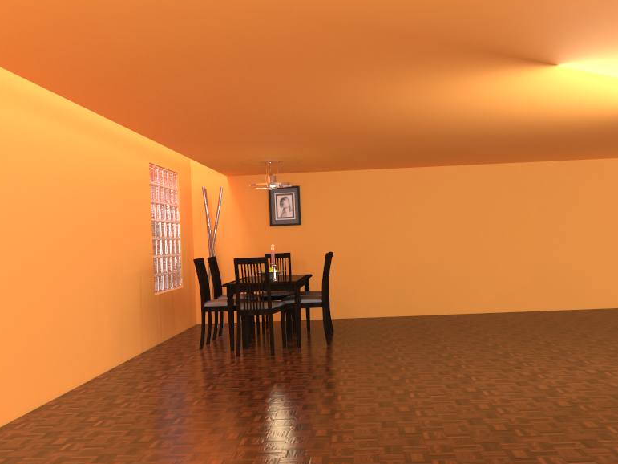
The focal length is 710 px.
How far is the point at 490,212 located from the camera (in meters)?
8.15

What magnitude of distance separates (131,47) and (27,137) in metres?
1.69

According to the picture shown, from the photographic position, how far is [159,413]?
394 centimetres

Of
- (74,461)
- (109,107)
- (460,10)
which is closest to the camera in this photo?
(460,10)

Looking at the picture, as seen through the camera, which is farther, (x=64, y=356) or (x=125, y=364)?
(x=125, y=364)

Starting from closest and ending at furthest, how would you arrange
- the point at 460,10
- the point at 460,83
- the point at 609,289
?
the point at 460,10 → the point at 460,83 → the point at 609,289

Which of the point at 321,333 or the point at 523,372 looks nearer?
the point at 523,372

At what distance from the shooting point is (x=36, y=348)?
4.24 meters

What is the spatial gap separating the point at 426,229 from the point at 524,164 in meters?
1.35

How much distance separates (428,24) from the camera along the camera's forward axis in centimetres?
270

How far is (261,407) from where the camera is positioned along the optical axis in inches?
156

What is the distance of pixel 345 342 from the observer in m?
6.32

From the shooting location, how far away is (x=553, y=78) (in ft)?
12.2

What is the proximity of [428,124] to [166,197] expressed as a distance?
3234 mm

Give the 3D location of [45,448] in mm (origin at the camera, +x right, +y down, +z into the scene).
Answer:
(-1228, 1007, 3339)

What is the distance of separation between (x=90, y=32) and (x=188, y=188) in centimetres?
564

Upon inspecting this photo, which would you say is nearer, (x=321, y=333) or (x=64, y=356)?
(x=64, y=356)

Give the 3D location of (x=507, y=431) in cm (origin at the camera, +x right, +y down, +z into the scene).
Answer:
(91, 92, 324)

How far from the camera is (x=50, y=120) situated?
15.1 feet

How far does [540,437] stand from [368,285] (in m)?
5.13

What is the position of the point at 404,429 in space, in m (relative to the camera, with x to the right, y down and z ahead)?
(0.45, 0.94, 3.35)

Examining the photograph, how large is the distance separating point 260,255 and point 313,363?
3147 millimetres

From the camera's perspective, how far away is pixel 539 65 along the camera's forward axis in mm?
3422
